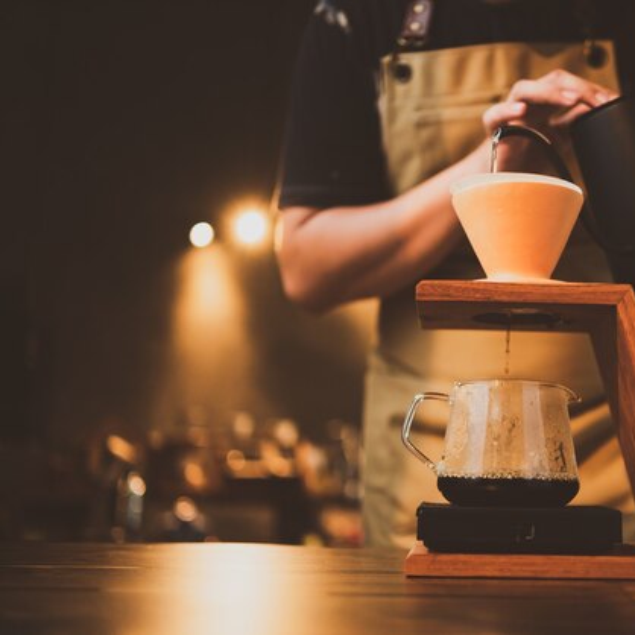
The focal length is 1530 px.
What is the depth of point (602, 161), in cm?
137.0
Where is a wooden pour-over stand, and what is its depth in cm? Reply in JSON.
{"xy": [626, 412], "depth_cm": 125.7}
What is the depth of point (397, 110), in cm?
175.8
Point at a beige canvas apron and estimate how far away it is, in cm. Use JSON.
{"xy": [450, 357], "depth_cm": 172.0}
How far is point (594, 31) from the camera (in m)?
1.743
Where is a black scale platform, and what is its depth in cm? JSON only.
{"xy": [518, 529], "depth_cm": 118.2}
